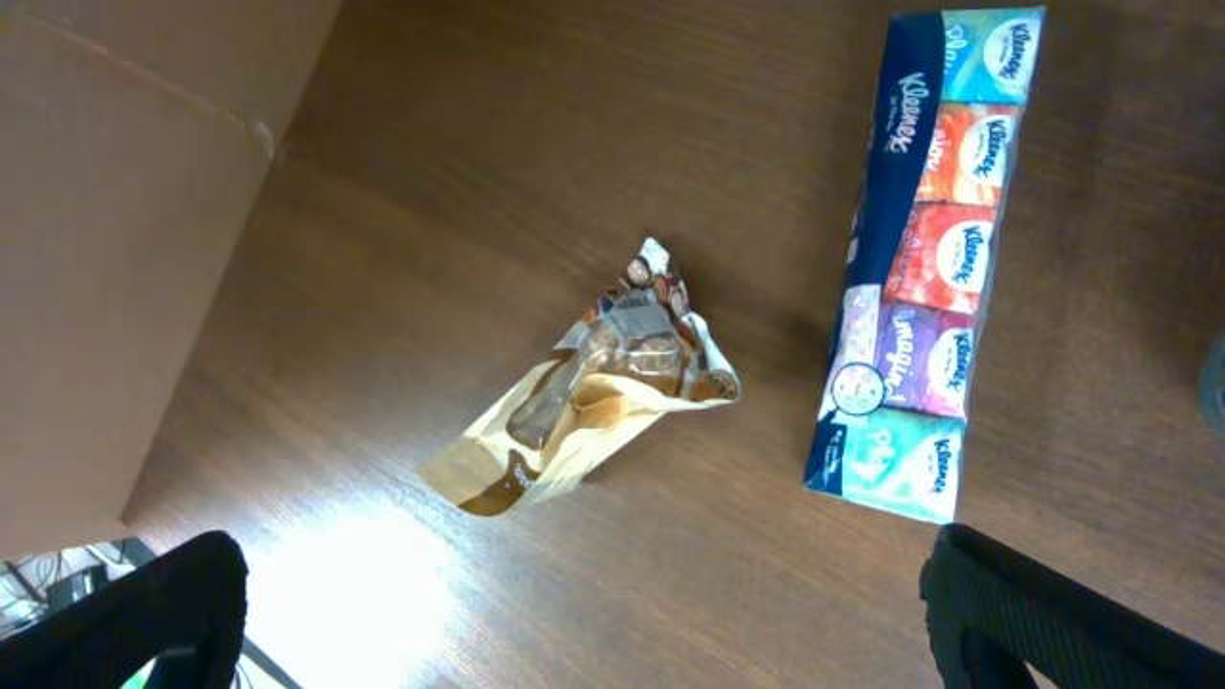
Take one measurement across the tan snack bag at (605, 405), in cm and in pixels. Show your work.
Physical size ≈ 17.4 cm
Edge pixels: (498, 513), (697, 314)
Size in the image = √((697 − 498)² + (513 − 314)²) = 281 px
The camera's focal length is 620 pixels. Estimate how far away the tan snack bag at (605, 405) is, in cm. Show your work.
Depth = focal length × physical size ÷ size in the image = 620 × 17.4 ÷ 281 = 38.4 cm
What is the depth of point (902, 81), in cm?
32.8
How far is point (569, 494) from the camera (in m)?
0.431
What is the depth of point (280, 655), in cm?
50.1
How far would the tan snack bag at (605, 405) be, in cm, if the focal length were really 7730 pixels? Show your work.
Depth = focal length × physical size ÷ size in the image = 7730 × 17.4 ÷ 281 = 478.7 cm
